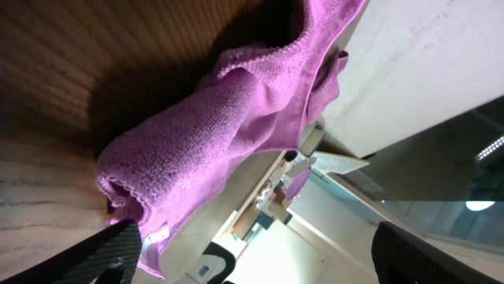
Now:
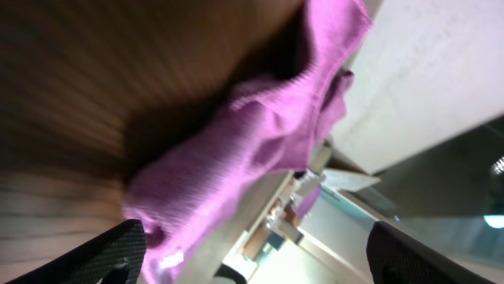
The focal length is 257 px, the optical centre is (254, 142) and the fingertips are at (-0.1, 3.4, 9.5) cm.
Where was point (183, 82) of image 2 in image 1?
[164, 40]
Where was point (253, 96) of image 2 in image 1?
[243, 64]
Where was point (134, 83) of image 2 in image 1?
[107, 36]
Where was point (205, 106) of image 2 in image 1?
[188, 71]
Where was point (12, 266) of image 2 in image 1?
out of view
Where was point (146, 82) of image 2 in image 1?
[120, 36]
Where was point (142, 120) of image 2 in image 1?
[118, 79]
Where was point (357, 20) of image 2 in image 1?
out of view
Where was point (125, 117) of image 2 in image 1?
[97, 74]
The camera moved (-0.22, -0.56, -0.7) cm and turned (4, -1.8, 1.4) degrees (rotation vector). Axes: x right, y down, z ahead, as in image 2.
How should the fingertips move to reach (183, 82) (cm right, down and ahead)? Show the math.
Match in image 1: (164, 40)
Lens distortion: small
With the camera's turn undone = (164, 40) rotated by (-4, 1.8, -1.4) degrees = (173, 63)
Disparity in y = 63 - 82 = -19 px
Pixels from centre = 63 - 142 = -79 px
Depth = (focal length · move down - pixels from centre · move ahead) / disparity = (257 · (-0.56) - (-79) · (-0.7)) / (-19) = (-143.92 - 55.3) / (-19) = -199.22 / (-19) = 10.5 cm
Right of the camera = (x - centre x) · depth / focal length = (183 - 254) · 10.5 / 257 = -2.9 cm
Down from the camera = (y - centre y) · depth / focal length = (82 - 142) · 10.5 / 257 = -2.5 cm
From the fingertips = (right, down, depth) - fingertips = (-2.9, -2.5, 10.5) - (-0.1, 3.4, 9.5) = (-2.8, -5.9, 1.0) cm
If I closed now, would that point be between the fingertips? no
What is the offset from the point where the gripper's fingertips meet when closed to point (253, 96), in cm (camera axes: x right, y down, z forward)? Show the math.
Match in image 1: (243, 64)
Lens distortion: small
With the camera's turn undone = (243, 64) rotated by (-4, 1.8, -1.4) degrees = (250, 83)
Disparity in y = 83 - 96 = -13 px
Pixels from centre = 83 - 142 = -59 px
Depth = (focal length · move down - pixels from centre · move ahead) / disparity = (257 · (-0.56) - (-59) · (-0.7)) / (-13) = (-143.92 - 41.3) / (-13) = -185.22 / (-13) = 14.2 cm
Right of the camera = (x - centre x) · depth / focal length = (253 - 254) · 14.2 / 257 = -0.1 cm
Down from the camera = (y - centre y) · depth / focal length = (96 - 142) · 14.2 / 257 = -2.5 cm
From the fingertips = (right, down, depth) - fingertips = (-0.1, -2.5, 14.2) - (-0.1, 3.4, 9.5) = (0.0, -5.9, 4.7) cm
If I closed now, would that point be between the fingertips? no
